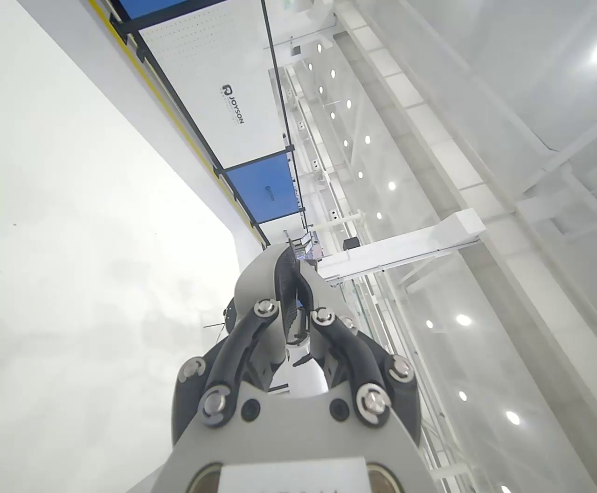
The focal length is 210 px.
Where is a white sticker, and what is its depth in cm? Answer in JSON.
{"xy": [326, 475], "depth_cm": 4.7}
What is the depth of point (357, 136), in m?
4.83
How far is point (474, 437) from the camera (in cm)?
368.1
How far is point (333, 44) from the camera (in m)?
4.74
